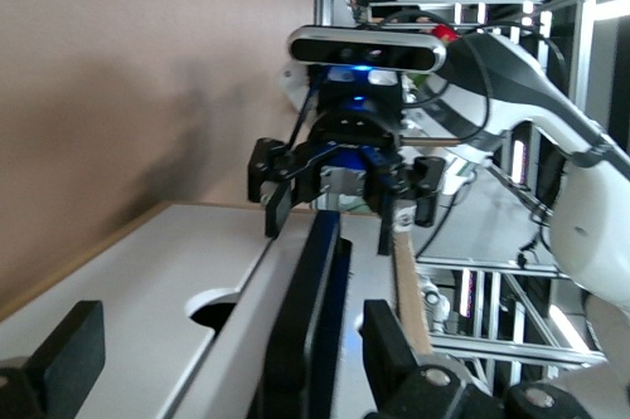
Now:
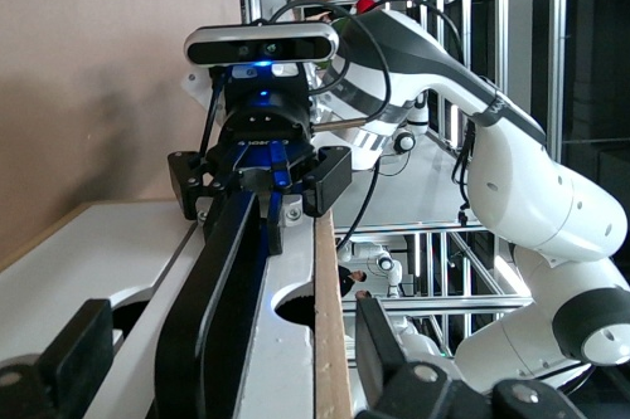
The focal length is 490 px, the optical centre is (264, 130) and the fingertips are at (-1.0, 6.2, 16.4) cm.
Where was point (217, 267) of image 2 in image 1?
[316, 269]
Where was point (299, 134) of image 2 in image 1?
[389, 143]
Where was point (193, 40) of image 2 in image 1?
[297, 36]
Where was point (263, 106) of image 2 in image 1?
[357, 110]
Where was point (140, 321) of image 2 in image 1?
[230, 322]
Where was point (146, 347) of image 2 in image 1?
[238, 350]
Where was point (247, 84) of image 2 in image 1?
[342, 88]
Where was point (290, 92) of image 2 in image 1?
[384, 101]
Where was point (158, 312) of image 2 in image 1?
[247, 315]
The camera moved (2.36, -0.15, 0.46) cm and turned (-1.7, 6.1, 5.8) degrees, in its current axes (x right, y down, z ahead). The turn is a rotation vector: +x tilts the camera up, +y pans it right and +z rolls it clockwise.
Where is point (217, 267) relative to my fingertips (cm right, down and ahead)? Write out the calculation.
Match in image 1: (316, 269)
Lens distortion: small
Corrected for the turn = (316, 269) rotated by (1.7, -6.1, -5.8) degrees = (276, 249)
Parallax in x = 276 - 217 = 59 px
Pixels from centre = 276 - 264 = 12 px
Depth = (focal length * move right - pixels from centre * move ahead) / parallax = (490 * 2.36 - 12 * 0.46) / 59 = (1156.4 - 5.52) / 59 = 1150.88 / 59 = 19.5 cm
Right of the camera = (x - centre x) * depth / focal length = (217 - 264) * 19.5 / 490 = -1.9 cm
Down from the camera = (y - centre y) * depth / focal length = (267 - 130) * 19.5 / 490 = 5.5 cm
Offset = (right, down, depth) - fingertips = (-1.9, 5.5, 19.5) - (-1.0, 6.2, 16.4) = (-0.9, -0.7, 3.1) cm
If I closed now, would that point be between the fingertips? no
